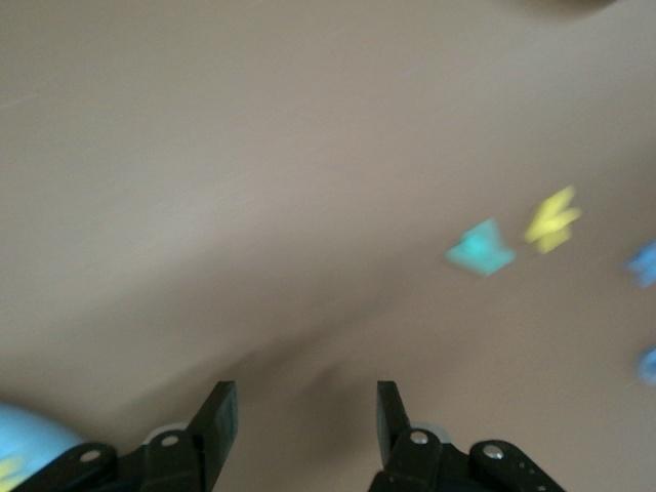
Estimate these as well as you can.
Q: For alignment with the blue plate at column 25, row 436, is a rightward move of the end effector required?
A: No
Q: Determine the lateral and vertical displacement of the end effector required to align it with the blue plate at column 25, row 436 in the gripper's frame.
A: Go 13.2 cm left and 2.5 cm down.
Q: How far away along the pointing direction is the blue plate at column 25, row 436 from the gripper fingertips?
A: Something like 1.6 cm.
